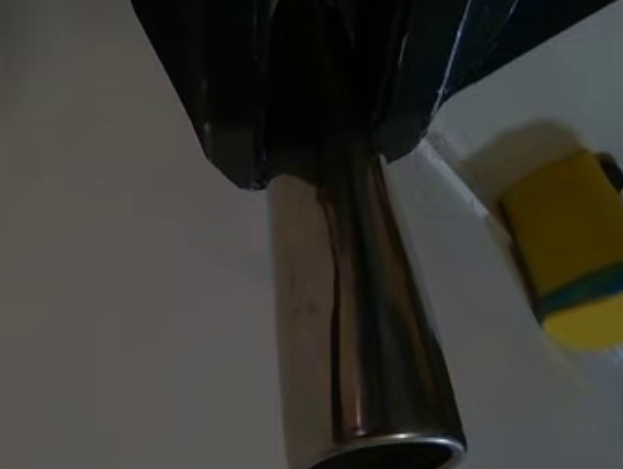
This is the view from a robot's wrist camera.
What distance is point (301, 168) from the camera at (cm)? Reply in plain English. -> It's 8.8 cm away.
How far into the scene is point (58, 370), counting from the camera (cm)? Reply in plain English. -> About 31.3 cm from the camera.
Looking at this photo, what's the depth of point (340, 154) (cm)? Reply in plain English. -> It's roughly 8.8 cm from the lens.
depth from camera for point (443, 32)
Measure in cm. Reply in plain English. -> 7.6 cm.
Between point (10, 45) and point (312, 161), what's closest to the camera? Reply in plain English. -> Point (312, 161) is nearer.
